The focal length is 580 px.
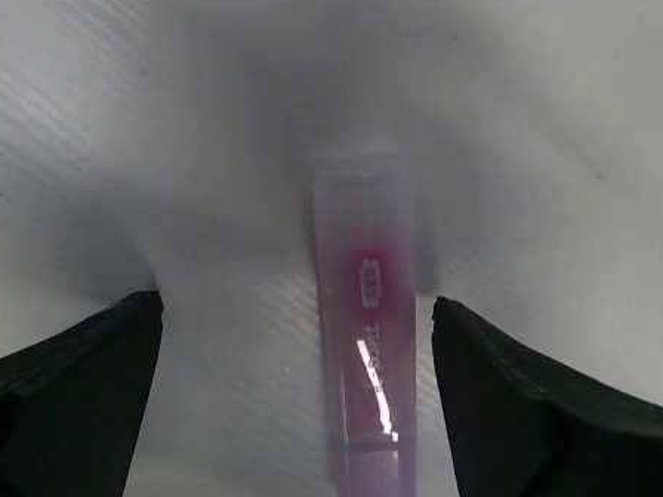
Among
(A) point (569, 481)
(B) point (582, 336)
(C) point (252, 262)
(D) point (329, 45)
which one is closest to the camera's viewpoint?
(A) point (569, 481)

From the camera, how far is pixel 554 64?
5.29 inches

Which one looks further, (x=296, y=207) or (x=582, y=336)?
(x=582, y=336)

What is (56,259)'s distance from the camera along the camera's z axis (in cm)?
14.0

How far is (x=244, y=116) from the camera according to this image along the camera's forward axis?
0.131 meters

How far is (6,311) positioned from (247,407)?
0.227ft

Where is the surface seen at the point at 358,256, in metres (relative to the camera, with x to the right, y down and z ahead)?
(0.006, 0.002, 0.138)

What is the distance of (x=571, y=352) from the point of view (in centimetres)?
17.2

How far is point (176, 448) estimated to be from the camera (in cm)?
17.0

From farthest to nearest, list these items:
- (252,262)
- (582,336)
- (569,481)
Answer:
1. (582,336)
2. (252,262)
3. (569,481)

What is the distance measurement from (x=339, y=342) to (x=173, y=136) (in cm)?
6.4

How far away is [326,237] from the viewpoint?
139 millimetres

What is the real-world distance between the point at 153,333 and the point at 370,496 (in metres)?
0.078

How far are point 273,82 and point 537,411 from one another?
88 millimetres

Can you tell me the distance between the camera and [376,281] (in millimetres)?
141

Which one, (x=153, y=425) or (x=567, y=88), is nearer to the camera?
(x=567, y=88)

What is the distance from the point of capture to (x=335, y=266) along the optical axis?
0.140 meters

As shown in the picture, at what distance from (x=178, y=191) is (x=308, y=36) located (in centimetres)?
4.7

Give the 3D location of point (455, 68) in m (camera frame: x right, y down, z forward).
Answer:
(0.028, -0.041, 0.132)

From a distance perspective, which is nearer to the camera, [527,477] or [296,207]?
[527,477]

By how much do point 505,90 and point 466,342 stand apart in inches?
2.39

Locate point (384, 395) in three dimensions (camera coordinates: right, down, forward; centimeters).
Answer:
(1.4, 3.9, 15.3)

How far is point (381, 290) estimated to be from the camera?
142mm
